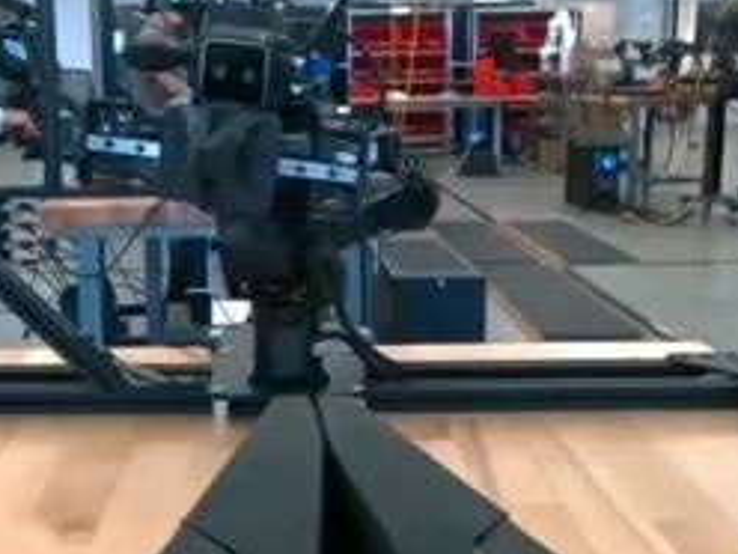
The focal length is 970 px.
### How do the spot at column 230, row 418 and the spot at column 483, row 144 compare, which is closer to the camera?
Of the spot at column 230, row 418 and the spot at column 483, row 144, the lower depth value goes to the spot at column 230, row 418.

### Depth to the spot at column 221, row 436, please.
The camera's distance to the spot at column 221, row 436 comes out to 70.4cm.

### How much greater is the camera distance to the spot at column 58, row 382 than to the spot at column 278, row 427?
Subtracting the depth of the spot at column 278, row 427 from that of the spot at column 58, row 382 gives 67.7cm.

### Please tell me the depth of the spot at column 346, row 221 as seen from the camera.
From the look of it, the spot at column 346, row 221 is 67.2cm from the camera.

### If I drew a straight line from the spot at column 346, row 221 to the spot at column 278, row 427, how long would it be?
As the crow flies, the spot at column 346, row 221 to the spot at column 278, row 427 is 58.0cm.

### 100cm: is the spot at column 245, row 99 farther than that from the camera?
No

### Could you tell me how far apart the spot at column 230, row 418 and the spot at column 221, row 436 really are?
distance from the spot at column 230, row 418 to the spot at column 221, row 436 is roughly 3.6cm

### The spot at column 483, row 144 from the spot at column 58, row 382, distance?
The actual distance between the spot at column 483, row 144 and the spot at column 58, row 382 is close to 474.3cm.

